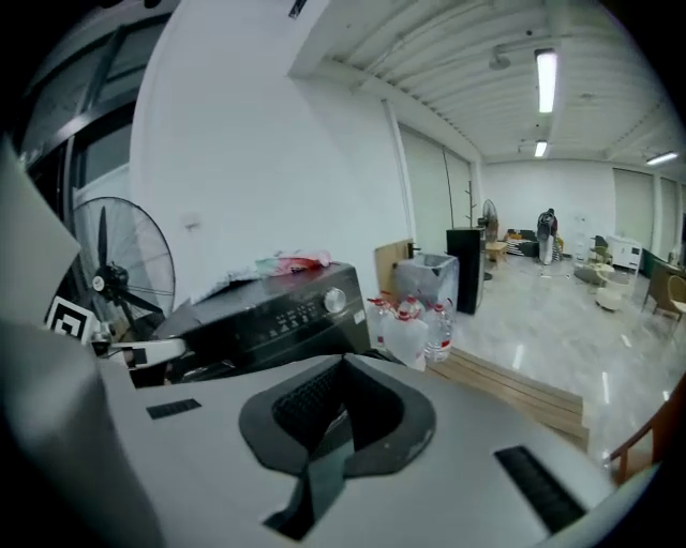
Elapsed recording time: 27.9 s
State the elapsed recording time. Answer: 27.9 seconds
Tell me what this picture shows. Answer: A fisheye view from a gripper shows a bright white room with a dark front-loading appliance, a large black fan, clear plastic bottles with red caps, and furniture in the background on a shiny floor.
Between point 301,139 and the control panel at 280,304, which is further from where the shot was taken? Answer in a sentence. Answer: It would be point 301,139.
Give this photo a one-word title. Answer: Workspace
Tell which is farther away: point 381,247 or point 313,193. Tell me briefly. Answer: Looks like point 381,247.
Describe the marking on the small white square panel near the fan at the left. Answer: It has a bold black-and-white pattern of blocky square shapes, like a printed marker tag.
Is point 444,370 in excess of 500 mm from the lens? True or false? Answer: True
